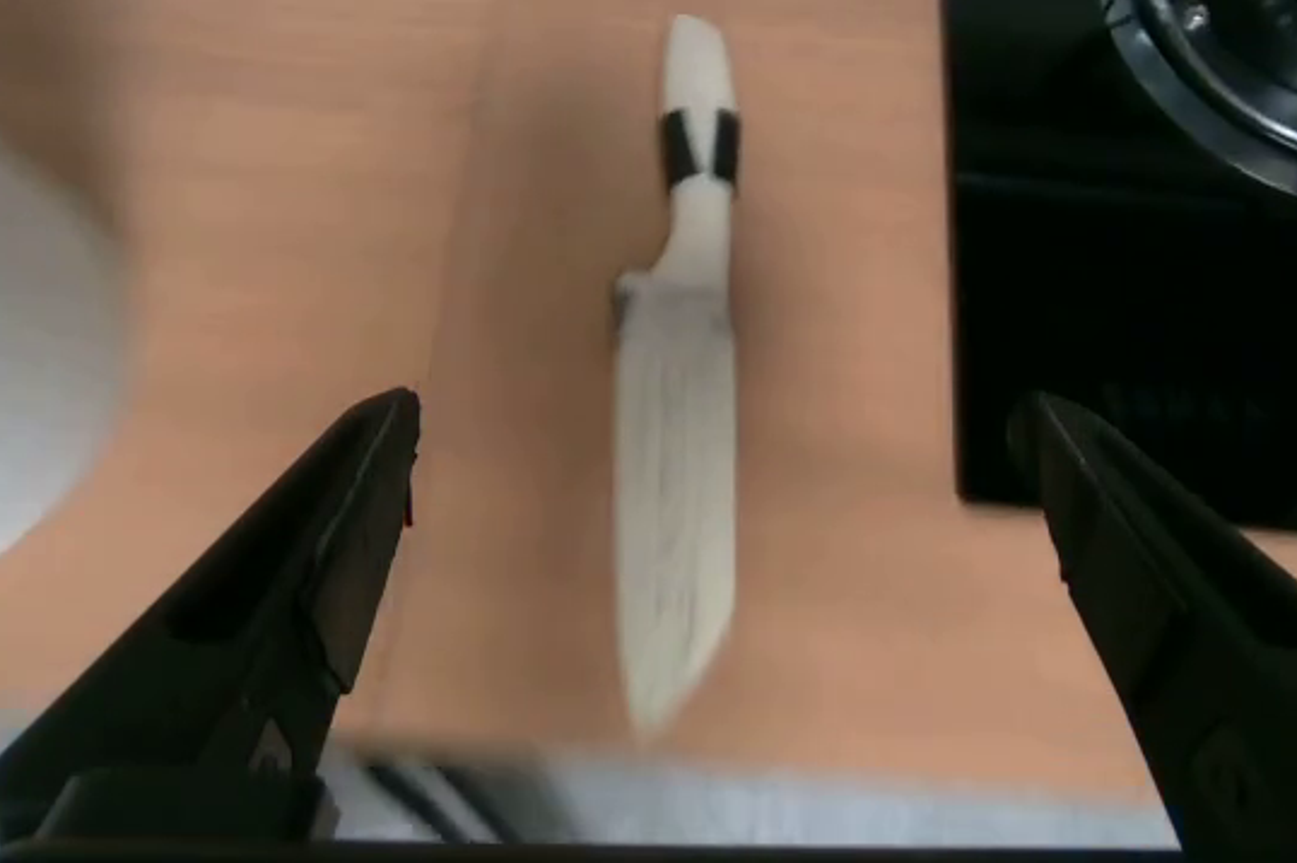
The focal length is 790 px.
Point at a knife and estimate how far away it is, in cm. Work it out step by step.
Location: (681, 517)
Edges: (616, 375), (736, 376)
Size in the image = √((736 − 616)² + (376 − 375)²) = 120 px
Real size ≈ 4.7 cm
Distance from the camera = focal length × real size / size in the image = 790 × 4.7 / 120 = 30.9 cm
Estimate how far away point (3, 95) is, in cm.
33.7
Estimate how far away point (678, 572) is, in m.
0.277
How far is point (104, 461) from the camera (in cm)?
28.8
